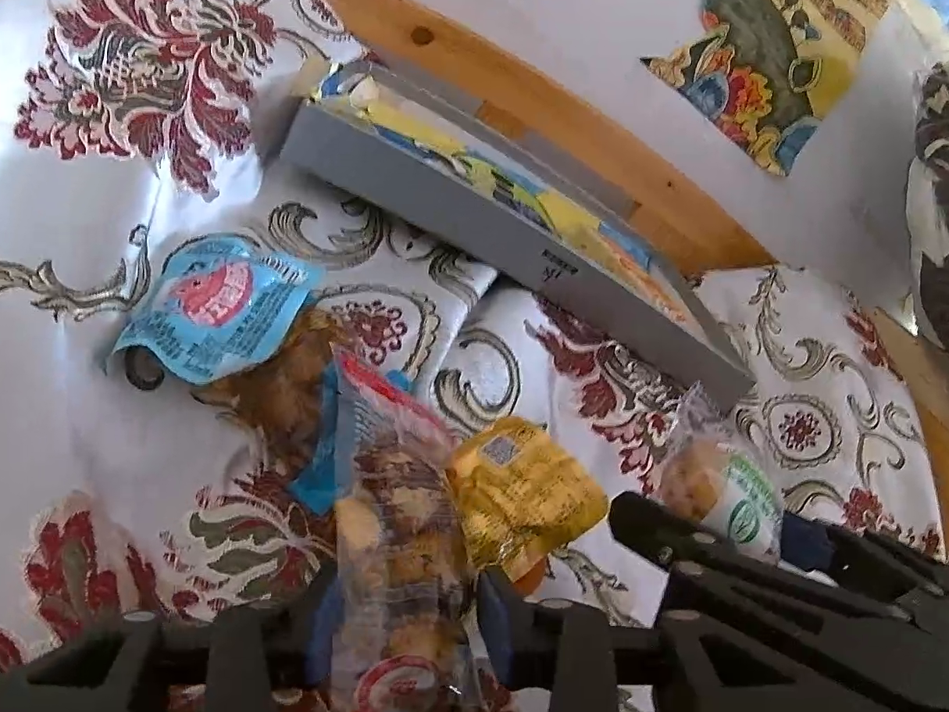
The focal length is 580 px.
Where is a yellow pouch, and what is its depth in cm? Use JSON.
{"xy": [523, 495], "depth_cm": 20.9}
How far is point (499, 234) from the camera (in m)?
0.303
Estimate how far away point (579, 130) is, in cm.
48.1
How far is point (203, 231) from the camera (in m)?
0.255
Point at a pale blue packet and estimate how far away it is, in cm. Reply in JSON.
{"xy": [219, 312], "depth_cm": 20.1}
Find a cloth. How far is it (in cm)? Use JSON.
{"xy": [33, 97], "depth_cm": 17.6}
